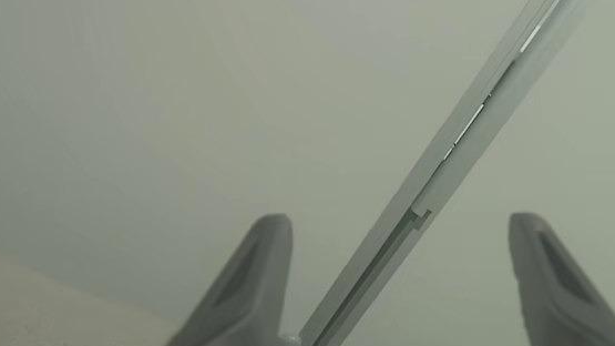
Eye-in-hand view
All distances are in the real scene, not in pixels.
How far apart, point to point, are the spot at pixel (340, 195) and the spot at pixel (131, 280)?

29.2 centimetres

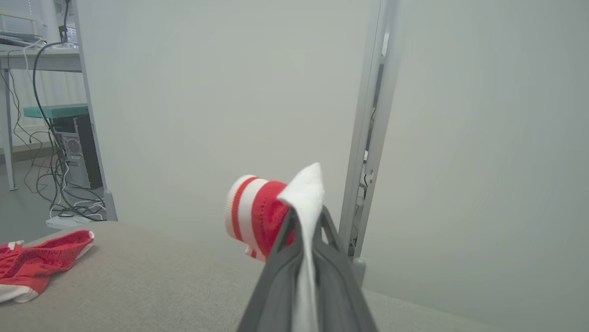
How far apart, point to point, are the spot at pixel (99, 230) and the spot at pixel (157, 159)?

38.3 centimetres

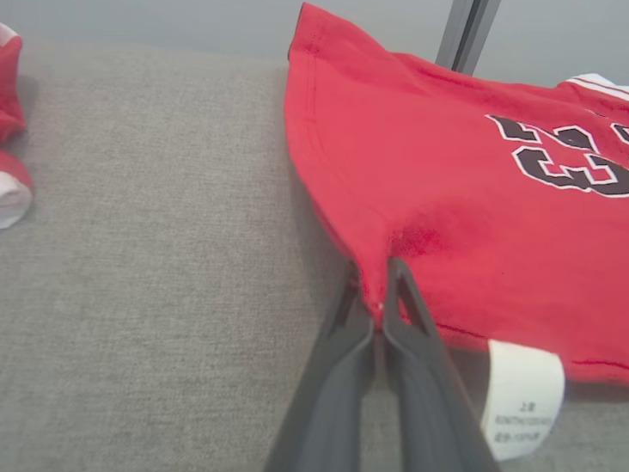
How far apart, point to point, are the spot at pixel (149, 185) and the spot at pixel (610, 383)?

21.3 centimetres

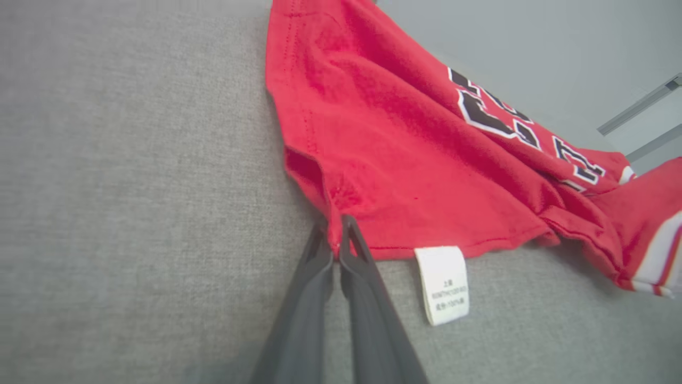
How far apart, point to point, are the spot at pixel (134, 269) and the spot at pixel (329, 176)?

7.7 centimetres

